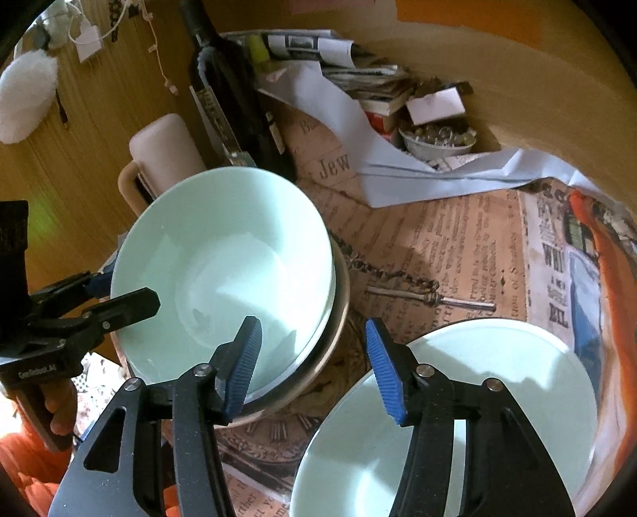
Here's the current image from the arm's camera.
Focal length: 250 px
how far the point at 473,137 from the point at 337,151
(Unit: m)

0.181 m

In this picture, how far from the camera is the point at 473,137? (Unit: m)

It's about 0.231 m away.

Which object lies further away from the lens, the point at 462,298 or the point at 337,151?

Probably the point at 337,151.

